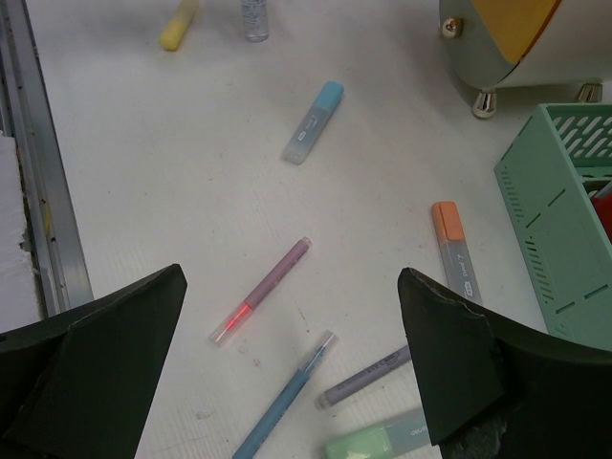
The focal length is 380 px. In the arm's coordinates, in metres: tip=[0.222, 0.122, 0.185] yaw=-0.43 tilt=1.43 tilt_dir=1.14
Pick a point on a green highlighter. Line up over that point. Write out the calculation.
Green highlighter: at (382, 442)
Spot straight below the gripper: (291, 368)
Gap right in the picture: about 0.064 m
Gap up in the picture: about -0.052 m
Picture right, in the arm's axes = (cos(yaw), sin(yaw)) = (cos(-0.43), sin(-0.43)) = (0.909, -0.417)
Picture up, in the arm's axes = (-sin(yaw), cos(yaw)) = (0.417, 0.909)
Move = gap right * picture right + gap up * picture up = 0.064 * (0.909, -0.417) + (-0.052) * (0.417, 0.909) = (0.036, -0.074) m
New position = tip + move = (0.222, 0.122) + (0.036, -0.074) = (0.258, 0.048) m
Length of the move = sqrt(0.036^2 + (-0.074)^2) = 0.082 m
Lined up to begin with (within 0.02 m)? 0.082 >= 0.02, so no
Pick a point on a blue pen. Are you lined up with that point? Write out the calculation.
Blue pen: at (285, 395)
Spot straight below the gripper: (291, 368)
Gap right in the picture: about -0.004 m
Gap up in the picture: about -0.020 m
Picture right, in the arm's axes = (cos(yaw), sin(yaw)) = (cos(-0.43), sin(-0.43)) = (0.909, -0.417)
Picture up, in the arm's axes = (-sin(yaw), cos(yaw)) = (0.417, 0.909)
Move = gap right * picture right + gap up * picture up = -0.004 * (0.909, -0.417) + (-0.020) * (0.417, 0.909) = (-0.012, -0.017) m
New position = tip + move = (0.222, 0.122) + (-0.012, -0.017) = (0.210, 0.105) m
Length of the move = sqrt((-0.012)^2 + (-0.017)^2) = 0.021 m
Lined up (within 0.02 m)? 0.021 >= 0.02, so no
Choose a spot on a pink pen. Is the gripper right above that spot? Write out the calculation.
Pink pen: at (263, 290)
Spot straight below the gripper: (291, 368)
Gap right in the picture: about -0.026 m
Gap up in the picture: about 0.063 m
Picture right, in the arm's axes = (cos(yaw), sin(yaw)) = (cos(-0.43), sin(-0.43)) = (0.909, -0.417)
Picture up, in the arm's axes = (-sin(yaw), cos(yaw)) = (0.417, 0.909)
Move = gap right * picture right + gap up * picture up = -0.026 * (0.909, -0.417) + 0.063 * (0.417, 0.909) = (0.003, 0.068) m
New position = tip + move = (0.222, 0.122) + (0.003, 0.068) = (0.225, 0.190) m
Length of the move = sqrt(0.003^2 + 0.068^2) = 0.068 m
Lined up (within 0.02 m)? 0.068 >= 0.02, so no
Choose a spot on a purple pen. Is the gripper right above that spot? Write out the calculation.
Purple pen: at (368, 373)
Spot straight below the gripper: (291, 368)
Gap right in the picture: about 0.059 m
Gap up in the picture: about -0.005 m
Picture right, in the arm's axes = (cos(yaw), sin(yaw)) = (cos(-0.43), sin(-0.43)) = (0.909, -0.417)
Picture up, in the arm's axes = (-sin(yaw), cos(yaw)) = (0.417, 0.909)
Move = gap right * picture right + gap up * picture up = 0.059 * (0.909, -0.417) + (-0.005) * (0.417, 0.909) = (0.052, -0.029) m
New position = tip + move = (0.222, 0.122) + (0.052, -0.029) = (0.274, 0.093) m
Length of the move = sqrt(0.052^2 + (-0.029)^2) = 0.060 m
Lined up (within 0.02 m)? 0.060 >= 0.02, so no
